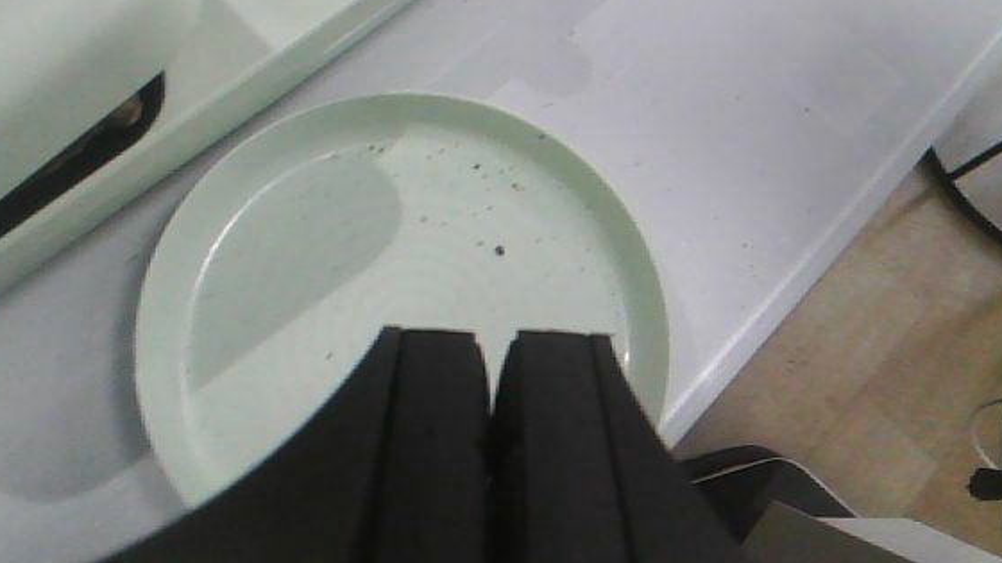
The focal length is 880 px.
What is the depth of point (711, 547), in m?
0.075
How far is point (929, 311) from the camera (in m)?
1.221
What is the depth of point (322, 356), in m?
0.315
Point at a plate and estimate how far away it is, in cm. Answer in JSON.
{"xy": [414, 211], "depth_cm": 34.0}
